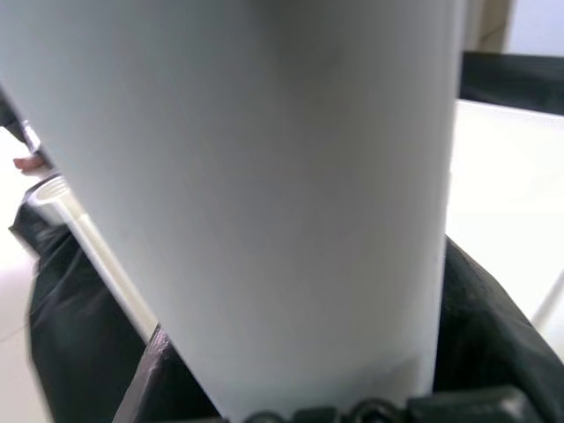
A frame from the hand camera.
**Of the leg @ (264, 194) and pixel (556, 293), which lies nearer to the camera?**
the leg @ (264, 194)

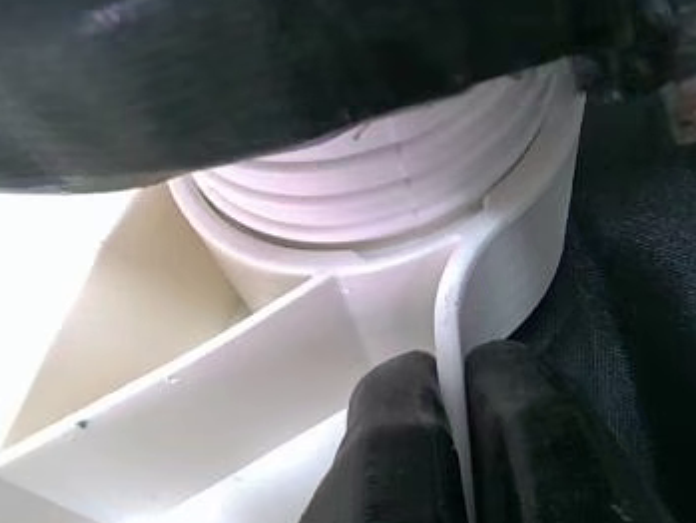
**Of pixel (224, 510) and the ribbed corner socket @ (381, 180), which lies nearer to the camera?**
the ribbed corner socket @ (381, 180)

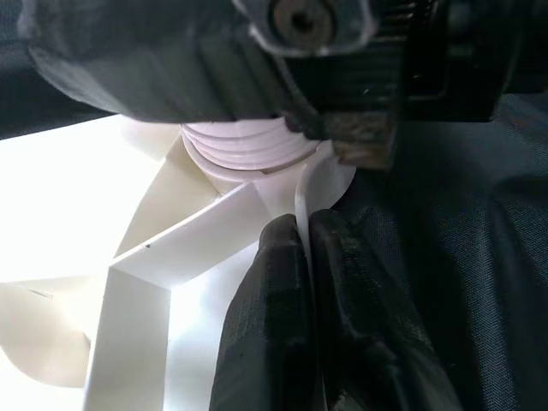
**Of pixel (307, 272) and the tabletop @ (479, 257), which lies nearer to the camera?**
pixel (307, 272)

